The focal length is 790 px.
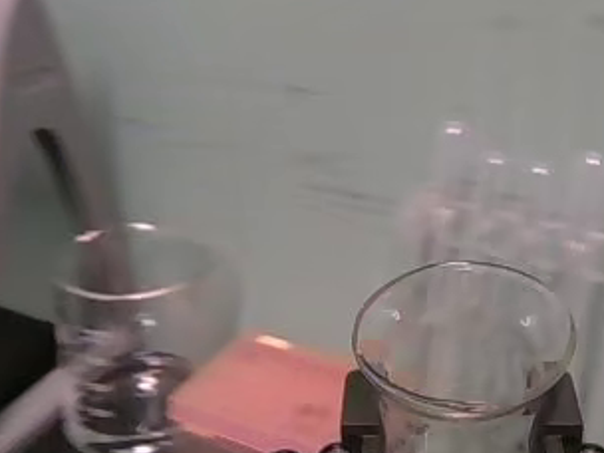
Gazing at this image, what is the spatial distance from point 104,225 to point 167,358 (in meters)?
0.10

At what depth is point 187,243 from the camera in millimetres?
506

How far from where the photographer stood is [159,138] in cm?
52.3

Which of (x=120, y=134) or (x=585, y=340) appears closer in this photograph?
(x=585, y=340)

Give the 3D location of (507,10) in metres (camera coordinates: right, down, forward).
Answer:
(0.106, -0.111, 0.386)

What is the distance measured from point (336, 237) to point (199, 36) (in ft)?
0.48

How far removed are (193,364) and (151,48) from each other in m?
0.20

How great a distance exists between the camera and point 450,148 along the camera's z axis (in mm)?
426

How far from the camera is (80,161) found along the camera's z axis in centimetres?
49.3

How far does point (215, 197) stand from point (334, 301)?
10.2cm

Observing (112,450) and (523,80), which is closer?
(523,80)

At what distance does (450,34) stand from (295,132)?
0.382 feet

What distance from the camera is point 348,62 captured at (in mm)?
439

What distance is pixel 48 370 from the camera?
57.7cm

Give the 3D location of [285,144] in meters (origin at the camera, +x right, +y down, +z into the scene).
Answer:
(-0.009, -0.051, 0.481)

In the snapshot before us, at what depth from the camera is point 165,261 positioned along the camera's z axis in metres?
0.52

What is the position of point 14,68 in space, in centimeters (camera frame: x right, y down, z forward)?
(-14.7, -8.3, 42.6)

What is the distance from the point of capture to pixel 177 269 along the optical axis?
0.51m

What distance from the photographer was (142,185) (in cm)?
54.5

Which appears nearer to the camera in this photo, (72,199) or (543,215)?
(543,215)

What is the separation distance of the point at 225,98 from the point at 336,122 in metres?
0.07
